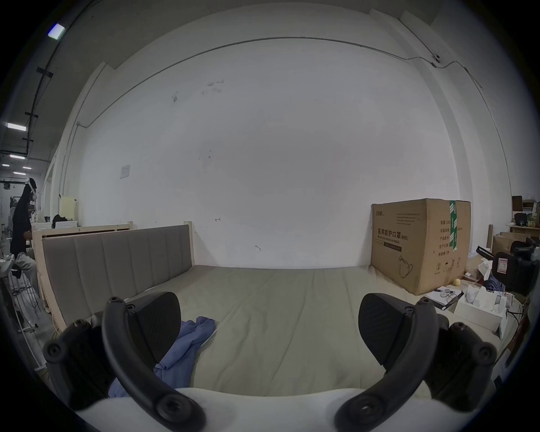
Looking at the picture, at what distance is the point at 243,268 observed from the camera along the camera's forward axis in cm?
123.3

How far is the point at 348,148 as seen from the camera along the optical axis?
1144 mm

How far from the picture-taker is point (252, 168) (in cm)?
123.2

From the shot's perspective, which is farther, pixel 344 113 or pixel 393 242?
pixel 344 113

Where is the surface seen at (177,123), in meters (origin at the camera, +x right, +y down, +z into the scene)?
(-0.983, -0.987, 1.311)

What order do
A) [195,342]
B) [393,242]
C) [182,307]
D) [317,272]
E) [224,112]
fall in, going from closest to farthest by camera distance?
[195,342]
[182,307]
[393,242]
[317,272]
[224,112]

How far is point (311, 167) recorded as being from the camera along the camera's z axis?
118.3 centimetres

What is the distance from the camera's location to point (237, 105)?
1.242 m

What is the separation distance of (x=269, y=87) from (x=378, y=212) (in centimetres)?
148.0

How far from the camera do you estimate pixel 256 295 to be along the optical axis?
0.767 meters

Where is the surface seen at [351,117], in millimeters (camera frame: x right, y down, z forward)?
(730, -892, 1131)

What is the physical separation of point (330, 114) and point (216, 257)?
1590 mm

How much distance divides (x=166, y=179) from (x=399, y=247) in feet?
6.416

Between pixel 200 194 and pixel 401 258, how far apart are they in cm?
154.4

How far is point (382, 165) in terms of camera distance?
1109 millimetres

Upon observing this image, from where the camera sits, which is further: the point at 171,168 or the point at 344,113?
the point at 171,168

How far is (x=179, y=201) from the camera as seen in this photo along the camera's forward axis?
1.303m

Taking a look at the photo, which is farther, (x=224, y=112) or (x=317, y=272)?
(x=224, y=112)

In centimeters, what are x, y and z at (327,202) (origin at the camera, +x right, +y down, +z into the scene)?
(43.9, -10.6, 117.2)

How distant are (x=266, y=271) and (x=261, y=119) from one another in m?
1.249

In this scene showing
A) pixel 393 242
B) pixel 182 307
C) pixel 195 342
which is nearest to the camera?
pixel 195 342

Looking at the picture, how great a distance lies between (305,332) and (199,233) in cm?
113.4

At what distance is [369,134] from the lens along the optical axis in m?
1.115
